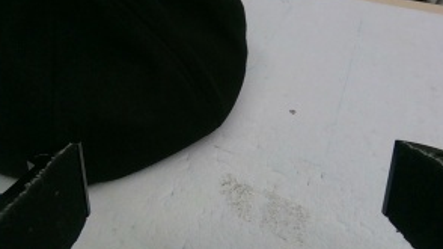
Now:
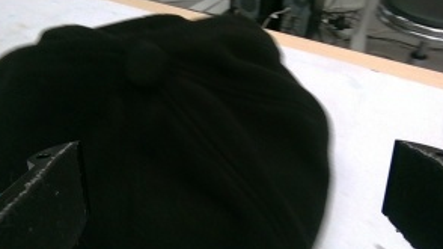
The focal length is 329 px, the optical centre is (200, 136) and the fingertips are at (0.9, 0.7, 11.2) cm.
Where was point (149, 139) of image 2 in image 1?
[69, 2]
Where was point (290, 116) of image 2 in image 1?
out of view
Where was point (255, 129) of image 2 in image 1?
out of view
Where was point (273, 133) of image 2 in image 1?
[185, 4]
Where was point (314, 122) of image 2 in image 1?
out of view
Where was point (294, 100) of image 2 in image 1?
out of view
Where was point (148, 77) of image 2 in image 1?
out of view
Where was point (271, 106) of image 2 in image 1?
out of view
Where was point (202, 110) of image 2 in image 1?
out of view
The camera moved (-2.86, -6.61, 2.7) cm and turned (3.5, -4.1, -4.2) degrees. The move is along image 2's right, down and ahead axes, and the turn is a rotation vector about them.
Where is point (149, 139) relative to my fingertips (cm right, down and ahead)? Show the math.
Same point in image 1: (69, 2)
Lens distortion: small
With the camera's turn undone = (69, 2) rotated by (-3.5, 4.1, 4.2) degrees = (107, 20)
Parallax in y = 20 − 139 = -119 px
Pixels from centre = 20 − 136 = -116 px
Depth = (focal length × move down − pixels from centre × move ahead) / parallax = (329 × (-6.61) − (-116) × 2.7) / (-119) = (-2174.69 − (-313.2)) / (-119) = -1861.49 / (-119) = 15.6 cm
Right of the camera = (x − centre x) × depth / focal length = (149 − 200) × 15.6 / 329 = -2.4 cm
Down from the camera = (y − centre y) × depth / focal length = (139 − 136) × 15.6 / 329 = 0.1 cm
From the fingertips = (right, down, depth) − fingertips = (-2.4, 0.1, 15.6) − (0.9, 0.7, 11.2) = (-3.3, -0.6, 4.4) cm
Between the fingers? no
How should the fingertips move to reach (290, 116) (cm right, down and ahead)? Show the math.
Same point in image 1: out of view, so can't triangulate
Depth ≈ 17.6 cm
Right of the camera = (x − centre x) × depth / focal length = (290 − 200) × 17.6 / 329 = 4.8 cm
Down from the camera = (y − centre y) × depth / focal length = (116 − 136) × 17.6 / 329 = -1.1 cm
From the fingertips = (right, down, depth) − fingertips = (4.8, -1.1, 17.6) − (0.9, 0.7, 11.2) = (3.9, -1.8, 6.4) cm
Between the fingers? no
